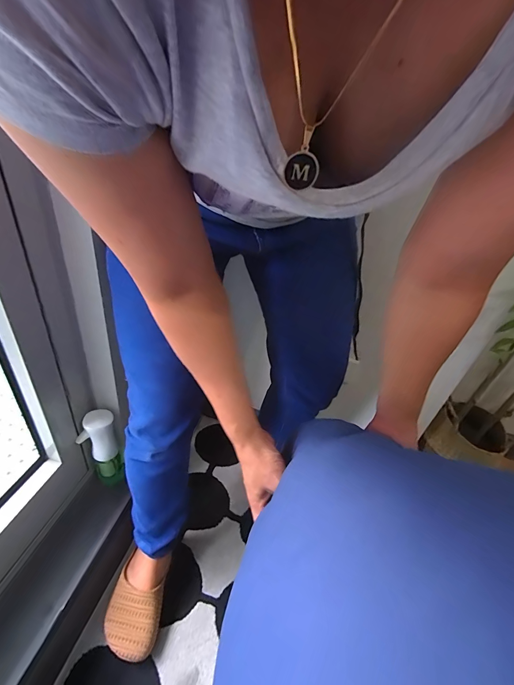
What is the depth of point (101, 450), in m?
0.657
